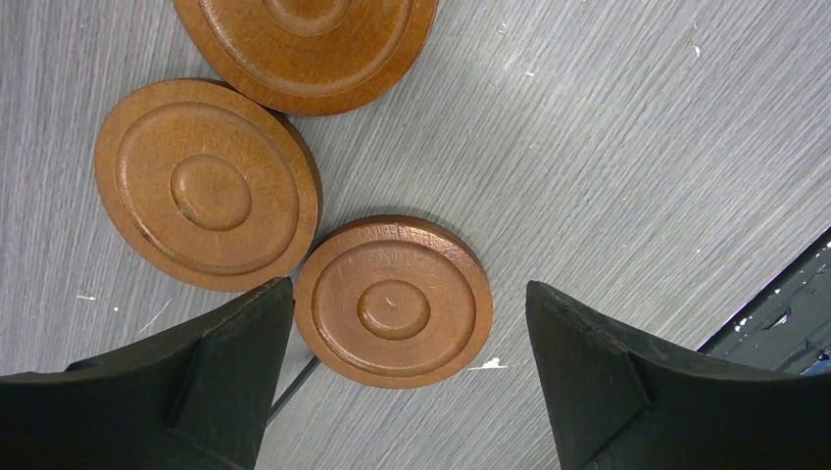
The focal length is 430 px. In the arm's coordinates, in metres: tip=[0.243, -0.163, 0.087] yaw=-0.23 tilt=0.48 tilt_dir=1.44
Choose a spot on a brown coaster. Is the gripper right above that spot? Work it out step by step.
Brown coaster: at (206, 170)
Spot straight below the gripper: (416, 219)
Gap right in the picture ≈ -0.104 m
Gap up in the picture ≈ 0.024 m
Picture right, in the arm's axes = (cos(yaw), sin(yaw)) = (cos(-0.23), sin(-0.23)) = (0.974, -0.228)
Picture up, in the arm's axes = (-sin(yaw), cos(yaw)) = (0.228, 0.974)
Move = gap right × picture right + gap up × picture up = -0.104 × (0.974, -0.228) + 0.024 × (0.228, 0.974) = (-0.096, 0.047) m
Target = tip + move = (0.243, -0.163) + (-0.096, 0.047) = (0.147, -0.116) m
Length of the move = √((-0.096)² + 0.047²) = 0.107 m
Lined up (within 0.02 m)? 0.107 ≥ 0.02, so no
